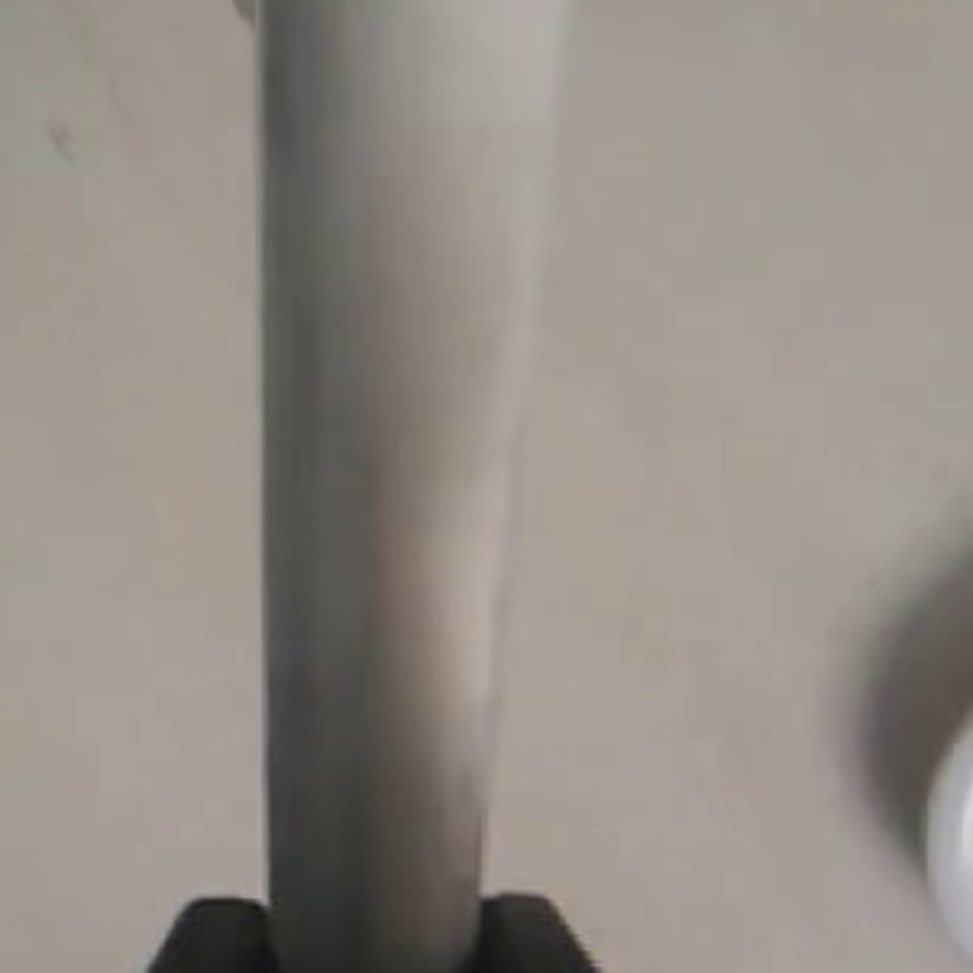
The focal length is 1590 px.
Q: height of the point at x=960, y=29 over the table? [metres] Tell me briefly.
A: It's 0.000 m up.
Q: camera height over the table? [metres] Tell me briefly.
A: It's 0.228 m up.
